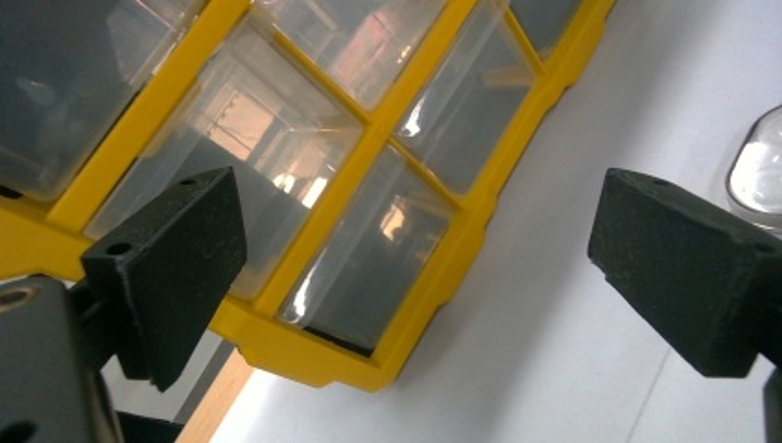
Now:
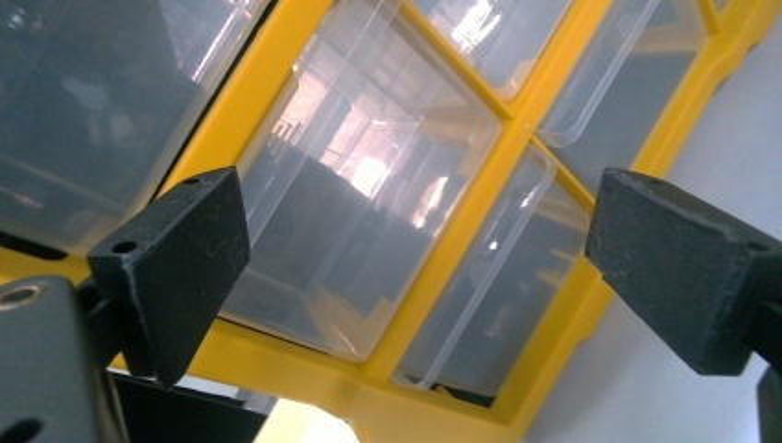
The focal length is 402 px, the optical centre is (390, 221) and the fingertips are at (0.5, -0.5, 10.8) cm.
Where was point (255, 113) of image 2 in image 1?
[166, 106]
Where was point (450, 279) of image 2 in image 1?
[324, 242]
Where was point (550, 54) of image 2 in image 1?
[401, 80]
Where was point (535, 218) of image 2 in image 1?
[396, 202]
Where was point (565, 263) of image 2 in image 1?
[429, 241]
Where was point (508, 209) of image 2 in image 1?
[370, 192]
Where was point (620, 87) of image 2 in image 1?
[470, 109]
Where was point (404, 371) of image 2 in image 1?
[287, 312]
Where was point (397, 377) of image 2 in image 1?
[281, 316]
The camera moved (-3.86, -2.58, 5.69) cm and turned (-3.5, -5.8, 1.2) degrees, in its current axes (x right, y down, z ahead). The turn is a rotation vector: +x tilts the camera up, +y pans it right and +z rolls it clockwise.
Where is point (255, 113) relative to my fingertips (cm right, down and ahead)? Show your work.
Match in image 1: (166, 106)
Lens distortion: small
Corrected for the turn = (166, 106) rotated by (3.5, 5.8, -1.2) degrees = (211, 90)
Disparity in x = 211 − 255 = -44 px
Pixels from centre = 211 − 390 = -179 px
Depth = (focal length × move right − pixels from centre × move ahead) ÷ disparity = (402 × (-3.86) − (-179) × 5.69) ÷ (-44) = (-1551.72 − (-1018.51)) ÷ (-44) = -533.21 ÷ (-44) = 12.1 cm
Right of the camera = (x − centre x) × depth ÷ focal length = (255 − 390) × 12.1 ÷ 402 = -4.1 cm
Down from the camera = (y − centre y) × depth ÷ focal length = (113 − 221) × 12.1 ÷ 402 = -3.3 cm
From the fingertips = (right, down, depth) − fingertips = (-4.1, -3.3, 12.1) − (0.5, -0.5, 10.8) = (-4.6, -2.8, 1.3) cm
Is that point where the fingertips would close? no
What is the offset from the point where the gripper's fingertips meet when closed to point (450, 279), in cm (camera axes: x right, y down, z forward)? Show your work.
Match in image 1: (324, 242)
Lens distortion: small
Corrected for the turn = (324, 242) rotated by (3.5, 5.8, -1.2) degrees = (366, 218)
Disparity in x = 366 − 450 = -84 px
Pixels from centre = 366 − 390 = -24 px
Depth = (focal length × move right − pixels from centre × move ahead) ÷ disparity = (402 × (-3.86) − (-24) × 5.69) ÷ (-84) = (-1551.72 − (-136.56)) ÷ (-84) = -1415.16 ÷ (-84) = 16.8 cm
Right of the camera = (x − centre x) × depth ÷ focal length = (450 − 390) × 16.8 ÷ 402 = 2.5 cm
Down from the camera = (y − centre y) × depth ÷ focal length = (279 − 221) × 16.8 ÷ 402 = 2.4 cm
From the fingertips = (right, down, depth) − fingertips = (2.5, 2.4, 16.8) − (0.5, -0.5, 10.8) = (2.0, 2.9, 6.0) cm
Is that point where the fingertips would close? no
